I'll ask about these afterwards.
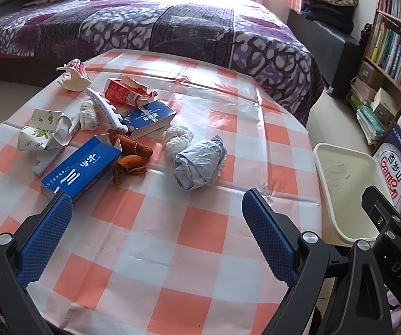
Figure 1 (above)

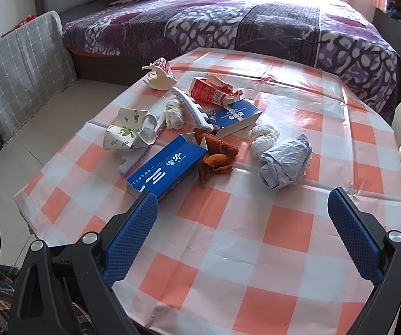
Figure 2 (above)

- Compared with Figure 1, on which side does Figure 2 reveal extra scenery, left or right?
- Left
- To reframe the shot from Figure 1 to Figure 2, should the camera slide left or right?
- Left
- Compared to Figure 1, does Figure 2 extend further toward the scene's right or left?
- Left
